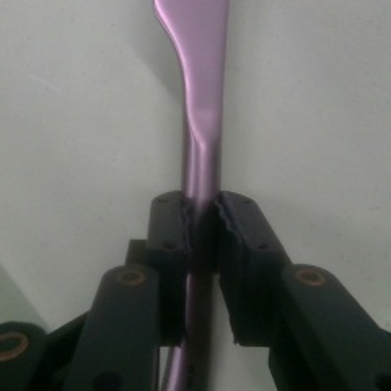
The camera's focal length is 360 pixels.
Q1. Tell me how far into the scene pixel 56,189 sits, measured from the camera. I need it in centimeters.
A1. 12.1cm.

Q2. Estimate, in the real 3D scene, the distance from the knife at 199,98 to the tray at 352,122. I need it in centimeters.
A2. 5.8cm.

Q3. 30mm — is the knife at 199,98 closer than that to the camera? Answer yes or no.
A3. No.

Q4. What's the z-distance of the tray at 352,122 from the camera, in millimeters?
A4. 112mm.

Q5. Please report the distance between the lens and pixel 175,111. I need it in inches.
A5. 4.6in.

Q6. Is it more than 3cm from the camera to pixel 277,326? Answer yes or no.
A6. Yes.

